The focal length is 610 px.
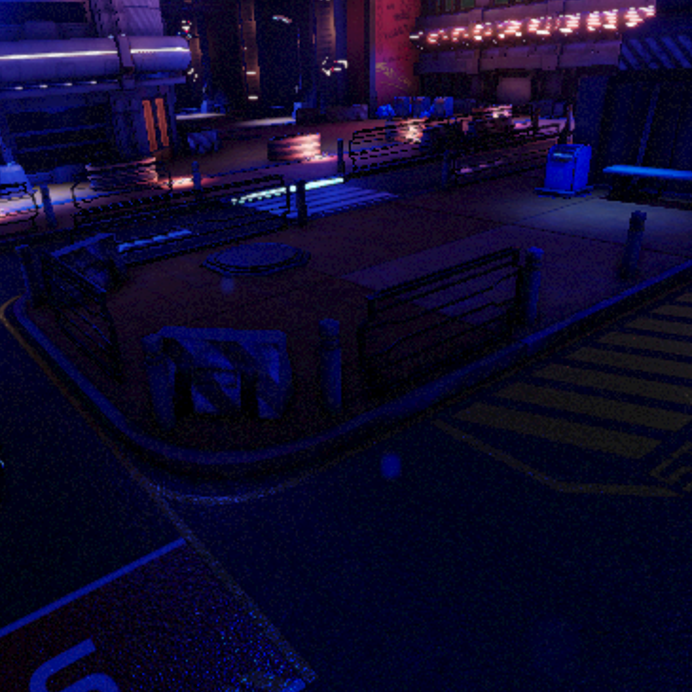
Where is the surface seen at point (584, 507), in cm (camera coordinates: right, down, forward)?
(211, 146, 560)

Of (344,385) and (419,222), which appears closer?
(344,385)

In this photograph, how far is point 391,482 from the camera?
19.5 feet

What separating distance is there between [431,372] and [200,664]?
14.6 feet

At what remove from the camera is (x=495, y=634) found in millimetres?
4376

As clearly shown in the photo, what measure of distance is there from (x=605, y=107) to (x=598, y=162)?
4.42ft

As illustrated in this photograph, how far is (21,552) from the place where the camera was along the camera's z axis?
201 inches

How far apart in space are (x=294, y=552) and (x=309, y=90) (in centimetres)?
4156

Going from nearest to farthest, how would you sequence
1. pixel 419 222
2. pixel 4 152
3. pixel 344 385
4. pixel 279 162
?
pixel 344 385
pixel 419 222
pixel 4 152
pixel 279 162

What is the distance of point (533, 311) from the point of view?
28.8 feet

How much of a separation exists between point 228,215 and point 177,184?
483cm

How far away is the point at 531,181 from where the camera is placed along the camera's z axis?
18.3 meters

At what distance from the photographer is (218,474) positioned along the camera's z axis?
5.99 meters

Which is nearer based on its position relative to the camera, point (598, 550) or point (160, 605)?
point (160, 605)

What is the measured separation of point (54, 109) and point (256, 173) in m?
7.73

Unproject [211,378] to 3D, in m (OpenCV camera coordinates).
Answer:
(-1.53, 0.37, 6.68)

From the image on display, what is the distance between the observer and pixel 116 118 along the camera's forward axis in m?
22.7

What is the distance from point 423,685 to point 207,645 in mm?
1535

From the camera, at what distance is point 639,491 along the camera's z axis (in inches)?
228

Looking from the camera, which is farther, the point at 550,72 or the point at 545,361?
the point at 550,72

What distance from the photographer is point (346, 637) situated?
4.33 m

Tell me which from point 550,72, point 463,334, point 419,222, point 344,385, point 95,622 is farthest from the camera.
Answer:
point 550,72

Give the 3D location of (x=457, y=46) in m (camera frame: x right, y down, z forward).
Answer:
(6.44, -17.76, 37.28)
